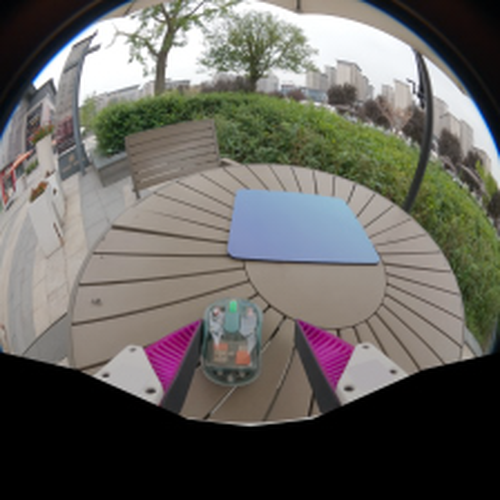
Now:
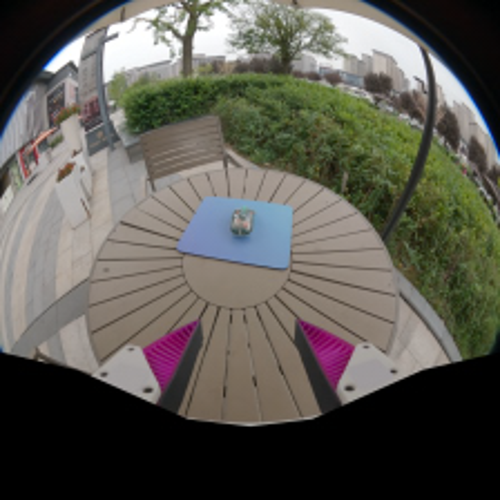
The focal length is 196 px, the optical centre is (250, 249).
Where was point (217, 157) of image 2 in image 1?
[212, 165]
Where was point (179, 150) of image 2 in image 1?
[170, 155]
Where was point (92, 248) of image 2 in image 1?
[67, 279]
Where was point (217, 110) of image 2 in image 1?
hidden
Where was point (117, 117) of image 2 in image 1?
[87, 142]
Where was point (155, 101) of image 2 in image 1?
[129, 119]
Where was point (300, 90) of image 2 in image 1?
[274, 104]
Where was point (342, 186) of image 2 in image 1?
hidden
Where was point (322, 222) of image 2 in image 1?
[376, 213]
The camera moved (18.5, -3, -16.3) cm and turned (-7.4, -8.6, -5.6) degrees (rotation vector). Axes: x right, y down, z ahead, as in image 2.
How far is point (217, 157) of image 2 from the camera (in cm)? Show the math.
Same point in image 1: (212, 165)
Lens distortion: too large to triangulate
Depth ≈ 105.6 cm
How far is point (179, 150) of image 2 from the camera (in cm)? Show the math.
Same point in image 1: (170, 155)
Lens distortion: too large to triangulate
Depth ≈ 95.3 cm
